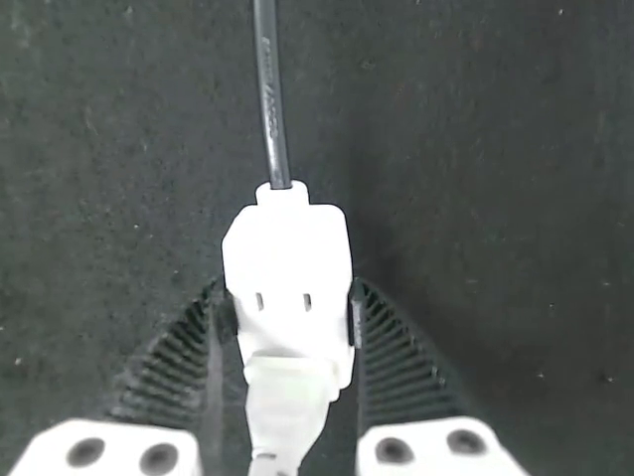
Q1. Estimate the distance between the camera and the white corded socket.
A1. Approximately 11 cm.

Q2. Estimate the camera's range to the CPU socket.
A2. I can't answer that: there isn't a CPU socket in the photo.

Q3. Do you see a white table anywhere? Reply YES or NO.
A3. NO

